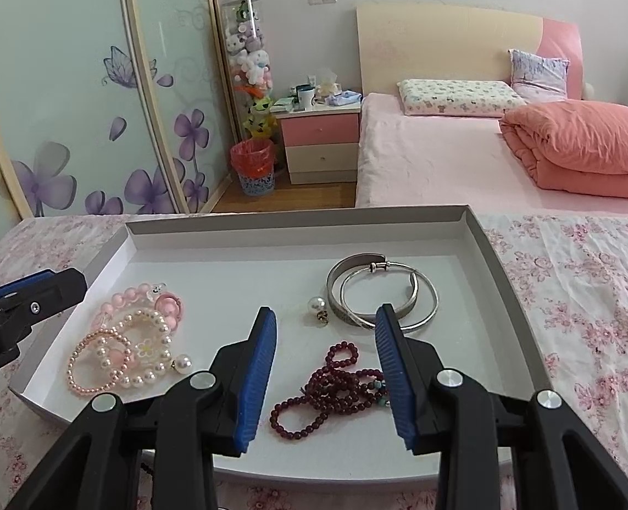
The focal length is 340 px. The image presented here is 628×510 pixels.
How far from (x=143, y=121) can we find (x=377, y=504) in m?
1.570

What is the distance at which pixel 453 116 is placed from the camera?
1435 mm

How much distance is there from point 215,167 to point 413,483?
2045mm

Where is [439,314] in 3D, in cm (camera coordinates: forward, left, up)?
(21.5, -8.4, -4.1)

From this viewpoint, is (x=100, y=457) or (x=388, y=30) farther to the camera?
(x=388, y=30)

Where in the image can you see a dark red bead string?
(327,390)

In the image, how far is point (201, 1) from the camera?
1519 mm

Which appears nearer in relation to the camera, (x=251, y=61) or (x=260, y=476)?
(x=260, y=476)

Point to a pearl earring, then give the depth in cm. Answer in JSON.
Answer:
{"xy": [317, 308], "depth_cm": 23.3}

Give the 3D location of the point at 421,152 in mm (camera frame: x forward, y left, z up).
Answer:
(1163, -395, 373)

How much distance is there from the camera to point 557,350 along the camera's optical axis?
17.3cm

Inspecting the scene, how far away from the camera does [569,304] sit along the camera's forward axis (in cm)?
19.8

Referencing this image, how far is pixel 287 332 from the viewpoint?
8.74 inches

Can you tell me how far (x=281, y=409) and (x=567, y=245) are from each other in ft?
0.904

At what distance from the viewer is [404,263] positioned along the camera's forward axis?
0.853 feet

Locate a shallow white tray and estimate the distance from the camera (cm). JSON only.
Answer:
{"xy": [305, 225], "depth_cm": 28.5}

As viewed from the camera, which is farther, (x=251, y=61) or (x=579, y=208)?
(x=251, y=61)

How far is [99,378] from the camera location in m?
0.196

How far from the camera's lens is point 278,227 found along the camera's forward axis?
28.9 centimetres

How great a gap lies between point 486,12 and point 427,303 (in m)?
2.086
